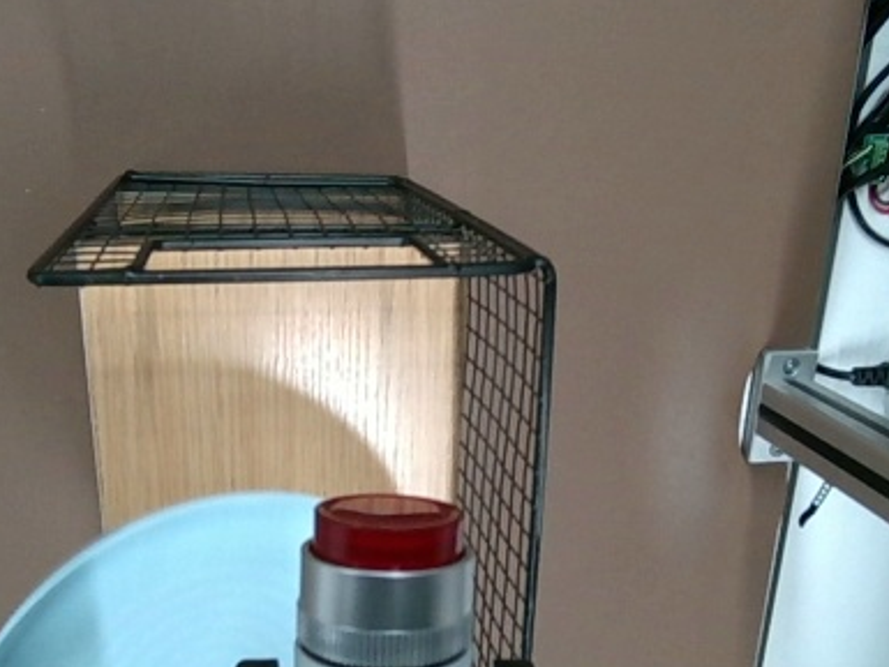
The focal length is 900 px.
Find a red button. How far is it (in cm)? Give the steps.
Pixel: (363, 531)
Edges: (315, 531), (460, 531)
Size in the image = 460 - 315 = 145 px
Physical size ~ 2.2 cm
Depth = focal length * physical size / size in the image = 900 * 2.2 / 145 = 13.7 cm
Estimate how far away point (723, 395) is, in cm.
60.1
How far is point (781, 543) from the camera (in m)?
0.65
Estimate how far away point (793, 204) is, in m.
0.57
